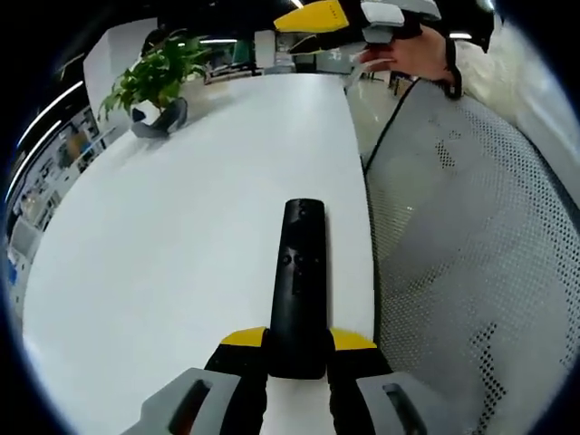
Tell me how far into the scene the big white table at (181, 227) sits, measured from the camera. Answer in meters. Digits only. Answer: 0.182
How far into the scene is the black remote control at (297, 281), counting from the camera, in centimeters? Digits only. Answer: 12.0
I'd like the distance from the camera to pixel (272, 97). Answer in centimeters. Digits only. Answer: 49.4
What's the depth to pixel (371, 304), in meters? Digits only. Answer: 0.131
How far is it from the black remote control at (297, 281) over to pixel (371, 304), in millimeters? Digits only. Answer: 61
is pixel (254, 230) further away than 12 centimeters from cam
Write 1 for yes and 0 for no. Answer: 1
